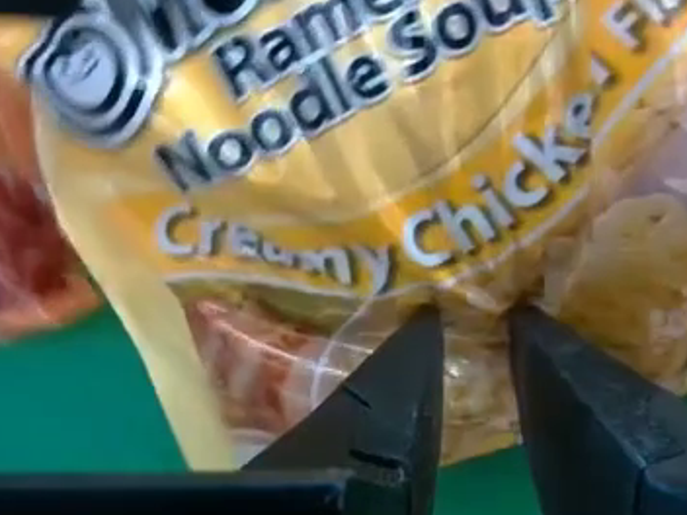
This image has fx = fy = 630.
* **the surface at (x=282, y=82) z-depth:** 97 millimeters
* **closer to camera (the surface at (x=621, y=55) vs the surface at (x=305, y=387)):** the surface at (x=621, y=55)
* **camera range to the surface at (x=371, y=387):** 77 millimeters
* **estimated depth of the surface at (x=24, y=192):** 169 millimeters
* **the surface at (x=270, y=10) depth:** 95 millimeters
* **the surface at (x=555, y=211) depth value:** 95 millimeters
